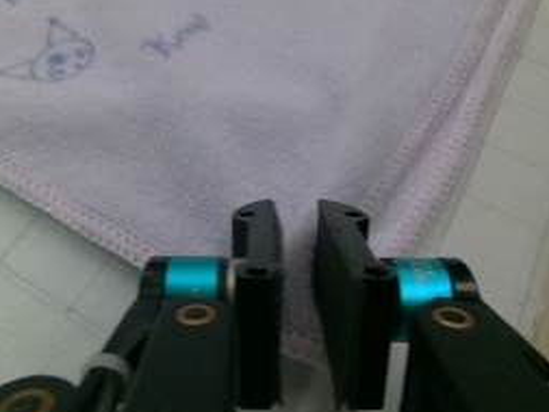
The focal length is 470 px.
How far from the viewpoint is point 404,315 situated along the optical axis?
0.078 m

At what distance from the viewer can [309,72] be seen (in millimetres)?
151

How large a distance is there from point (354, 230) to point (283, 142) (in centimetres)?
5.4

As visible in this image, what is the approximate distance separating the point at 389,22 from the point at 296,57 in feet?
0.118

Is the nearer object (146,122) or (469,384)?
(469,384)

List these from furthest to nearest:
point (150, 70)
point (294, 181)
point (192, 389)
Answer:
point (150, 70)
point (294, 181)
point (192, 389)

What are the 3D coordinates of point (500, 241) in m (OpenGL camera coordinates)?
(0.058, -0.009, -0.124)

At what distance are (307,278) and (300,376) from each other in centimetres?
2.1

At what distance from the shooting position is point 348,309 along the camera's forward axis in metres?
0.077

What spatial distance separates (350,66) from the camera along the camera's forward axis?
153mm

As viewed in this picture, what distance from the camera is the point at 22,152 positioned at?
0.131 meters

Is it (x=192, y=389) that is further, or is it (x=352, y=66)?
(x=352, y=66)

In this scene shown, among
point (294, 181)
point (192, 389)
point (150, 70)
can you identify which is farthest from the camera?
point (150, 70)

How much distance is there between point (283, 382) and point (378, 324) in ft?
0.119

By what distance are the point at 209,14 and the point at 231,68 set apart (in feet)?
0.082

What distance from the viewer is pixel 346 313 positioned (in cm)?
7.8

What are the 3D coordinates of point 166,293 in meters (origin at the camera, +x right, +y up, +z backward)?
(-0.018, -0.015, -0.077)

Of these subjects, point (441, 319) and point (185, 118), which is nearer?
point (441, 319)

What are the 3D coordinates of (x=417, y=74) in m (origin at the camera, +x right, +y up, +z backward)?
(0.045, 0.041, -0.152)

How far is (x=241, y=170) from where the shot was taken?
0.428 feet

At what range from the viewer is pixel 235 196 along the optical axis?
0.373 ft

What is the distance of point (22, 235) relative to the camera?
0.118 meters
